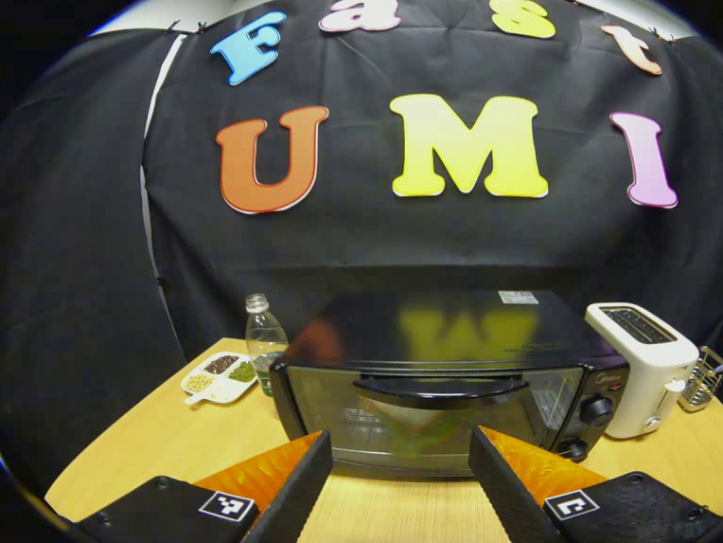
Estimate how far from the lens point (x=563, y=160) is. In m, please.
Around 0.532 meters.

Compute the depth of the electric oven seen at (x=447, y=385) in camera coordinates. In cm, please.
Around 19.8 centimeters.

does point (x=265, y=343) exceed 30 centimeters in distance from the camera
Yes.

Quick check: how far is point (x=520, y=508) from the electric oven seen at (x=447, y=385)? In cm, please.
Around 14.2 centimeters.

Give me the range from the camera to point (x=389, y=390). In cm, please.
Around 20.1 centimeters.

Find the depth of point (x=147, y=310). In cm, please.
Around 70.2 centimeters.

